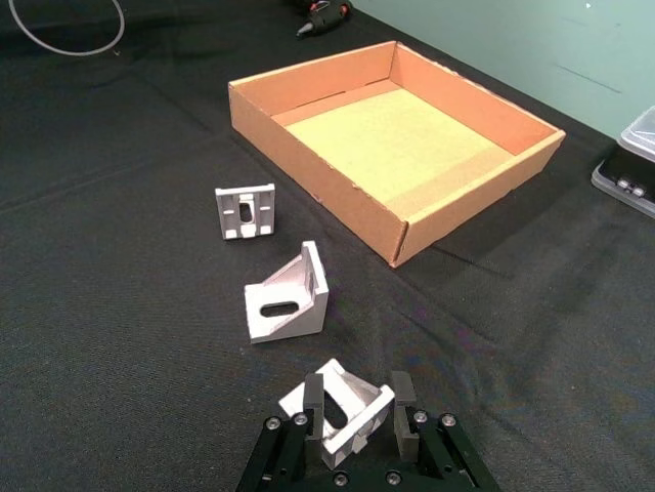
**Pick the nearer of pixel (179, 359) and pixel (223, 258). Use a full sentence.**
Of the two, pixel (179, 359) and pixel (223, 258), the one nearest the camera is pixel (179, 359).

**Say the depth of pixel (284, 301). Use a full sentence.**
The z-distance from the camera to pixel (284, 301) is 0.231 m.

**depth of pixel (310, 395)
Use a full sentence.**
The distance from the camera to pixel (310, 395) comes out to 0.145 m.

